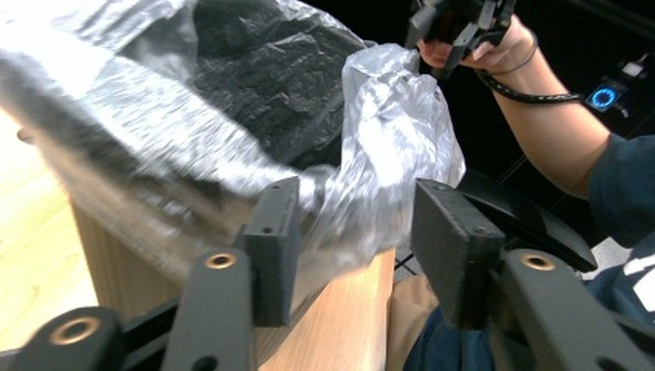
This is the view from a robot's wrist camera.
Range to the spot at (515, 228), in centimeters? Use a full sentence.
The distance between the lens and the spot at (515, 228) is 48.4 cm.

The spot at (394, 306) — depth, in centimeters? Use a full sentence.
Seen from the camera, the spot at (394, 306) lies at a depth of 43.2 cm.

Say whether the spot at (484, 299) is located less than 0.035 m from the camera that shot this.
No

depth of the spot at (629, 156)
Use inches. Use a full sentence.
The z-distance from the camera to the spot at (629, 156) is 16.0 in.

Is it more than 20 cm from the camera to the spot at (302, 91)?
Yes

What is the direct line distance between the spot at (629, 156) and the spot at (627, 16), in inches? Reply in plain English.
Straight-line distance, the spot at (629, 156) to the spot at (627, 16): 34.7 in.

